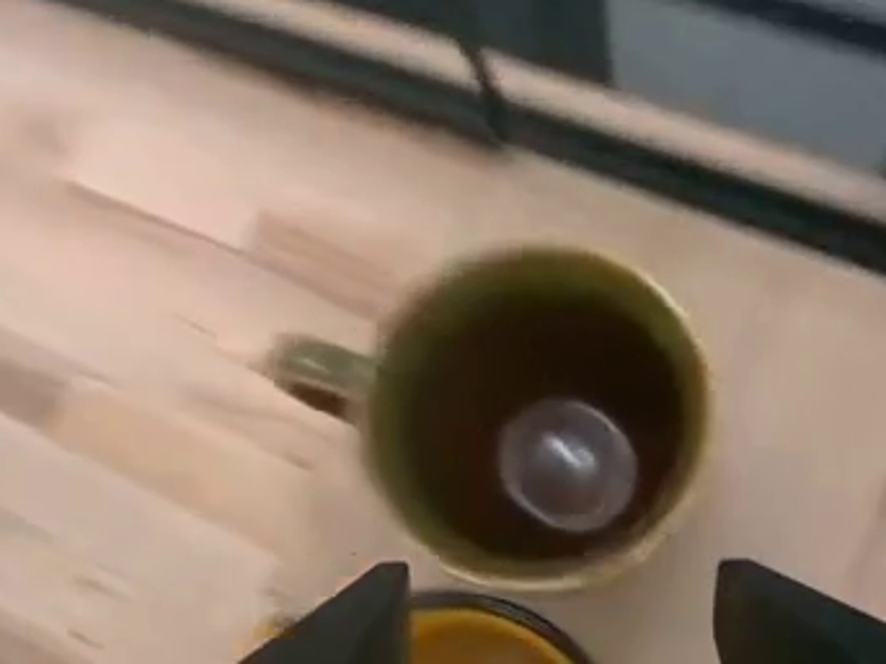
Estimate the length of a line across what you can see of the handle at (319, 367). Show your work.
True size ≈ 3.3 cm
Endpoints: (303, 401), (332, 343)
Size in pixels = √((332 − 303)² + (401 − 343)²) = 65 px
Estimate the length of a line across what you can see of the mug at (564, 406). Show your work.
True size ≈ 9.9 cm
Endpoints: (377, 488), (699, 348)
Size in pixels = √((699 − 377)² + (488 − 348)²) = 351 px
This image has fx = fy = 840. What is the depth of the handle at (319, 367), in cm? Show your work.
Depth = focal length × true size ÷ size in pixels = 840 × 3.3 ÷ 65 = 42.6 cm
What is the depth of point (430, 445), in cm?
28.8
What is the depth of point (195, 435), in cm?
42.3
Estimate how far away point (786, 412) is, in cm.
32.5
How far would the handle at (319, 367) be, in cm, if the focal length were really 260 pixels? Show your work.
Depth = focal length × true size ÷ size in pixels = 260 × 3.3 ÷ 65 = 13.2 cm
